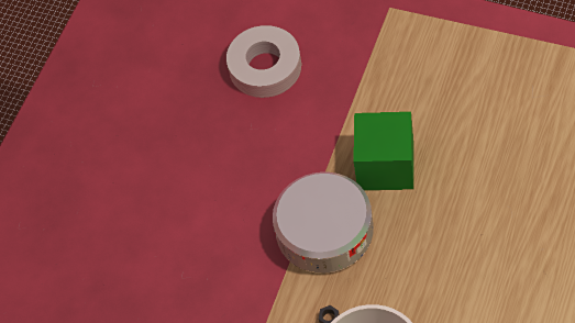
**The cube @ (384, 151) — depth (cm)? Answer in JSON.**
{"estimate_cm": 139}

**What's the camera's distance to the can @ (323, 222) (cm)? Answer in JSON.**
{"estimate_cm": 138}

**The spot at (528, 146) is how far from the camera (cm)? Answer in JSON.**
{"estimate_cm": 144}

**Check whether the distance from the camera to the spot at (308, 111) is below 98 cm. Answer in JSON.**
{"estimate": false}

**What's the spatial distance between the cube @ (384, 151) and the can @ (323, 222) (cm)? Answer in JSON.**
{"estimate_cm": 8}

